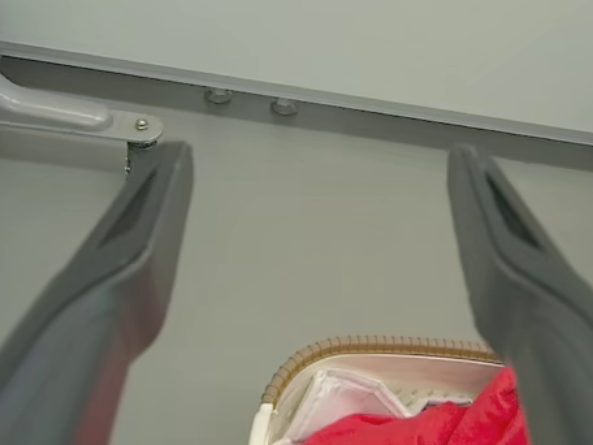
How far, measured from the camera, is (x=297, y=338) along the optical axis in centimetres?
68.8

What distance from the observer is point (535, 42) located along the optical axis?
0.804 meters

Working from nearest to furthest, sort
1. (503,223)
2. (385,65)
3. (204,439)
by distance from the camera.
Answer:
(503,223) < (204,439) < (385,65)

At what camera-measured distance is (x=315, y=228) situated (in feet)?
2.658

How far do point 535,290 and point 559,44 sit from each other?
2.697 ft

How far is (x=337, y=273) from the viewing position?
0.762 metres

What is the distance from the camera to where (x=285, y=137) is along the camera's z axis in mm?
928

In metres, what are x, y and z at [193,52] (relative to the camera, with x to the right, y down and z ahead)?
(-0.136, -0.231, 0.837)

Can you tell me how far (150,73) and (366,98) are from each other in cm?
30.3

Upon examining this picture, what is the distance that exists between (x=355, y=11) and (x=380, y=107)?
0.152 metres

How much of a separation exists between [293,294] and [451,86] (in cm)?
36.8

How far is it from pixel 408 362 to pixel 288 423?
10.7cm

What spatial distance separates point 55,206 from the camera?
30.33 inches

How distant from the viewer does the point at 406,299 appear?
74.9 centimetres

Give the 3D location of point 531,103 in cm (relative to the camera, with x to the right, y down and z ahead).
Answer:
(33.0, -16.9, 86.7)

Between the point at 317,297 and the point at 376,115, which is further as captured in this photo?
the point at 376,115

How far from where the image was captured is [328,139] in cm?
93.8

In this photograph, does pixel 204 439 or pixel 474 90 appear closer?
pixel 204 439

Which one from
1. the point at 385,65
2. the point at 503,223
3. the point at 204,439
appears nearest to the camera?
the point at 503,223

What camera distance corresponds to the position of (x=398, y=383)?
0.529 metres

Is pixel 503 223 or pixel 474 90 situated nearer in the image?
pixel 503 223

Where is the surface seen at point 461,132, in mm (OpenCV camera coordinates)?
(256, -142, 961)

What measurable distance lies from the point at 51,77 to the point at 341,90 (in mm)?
422
